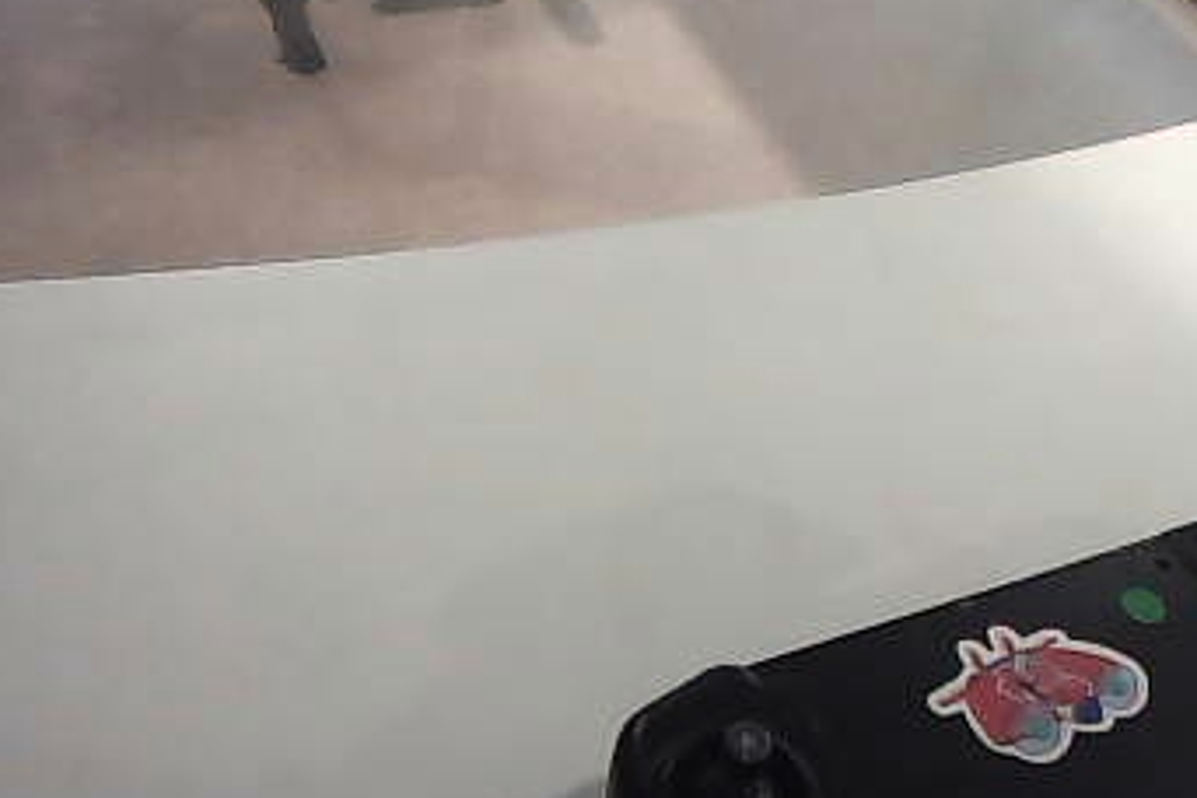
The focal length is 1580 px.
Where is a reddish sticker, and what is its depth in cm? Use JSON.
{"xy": [1037, 687], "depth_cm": 35.1}
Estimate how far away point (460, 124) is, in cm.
168.0
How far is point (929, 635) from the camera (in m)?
0.357
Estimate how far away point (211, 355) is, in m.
0.421
